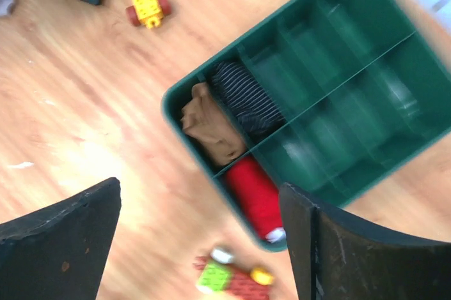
breadth of the tan-brown underwear located at (208,127) (cm) ... 5
the tan-brown underwear located at (208,127) maximum length (cm) ... 9
